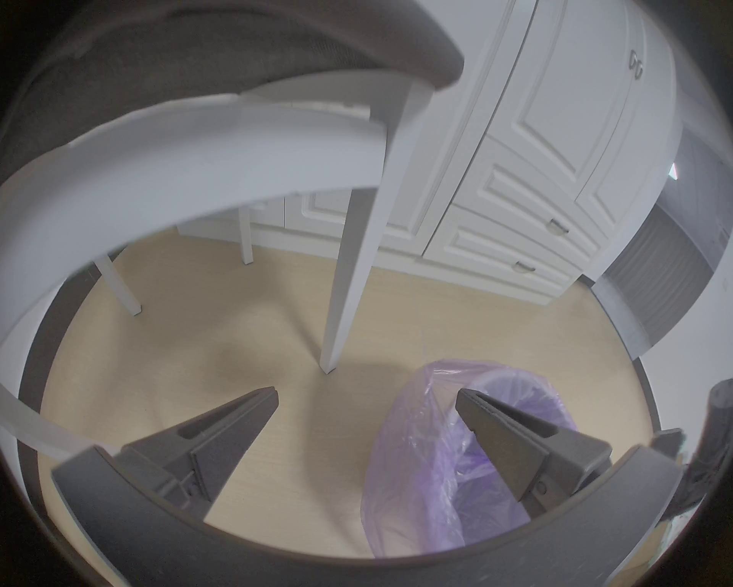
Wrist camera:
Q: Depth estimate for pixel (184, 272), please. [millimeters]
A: About 420 mm from the camera.
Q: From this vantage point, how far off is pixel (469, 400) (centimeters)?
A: It's roughly 7.8 cm from the lens.
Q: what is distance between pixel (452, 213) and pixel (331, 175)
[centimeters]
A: About 47.3 cm apart.
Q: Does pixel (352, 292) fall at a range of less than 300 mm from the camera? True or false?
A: true
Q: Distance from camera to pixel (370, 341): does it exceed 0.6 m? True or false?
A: false
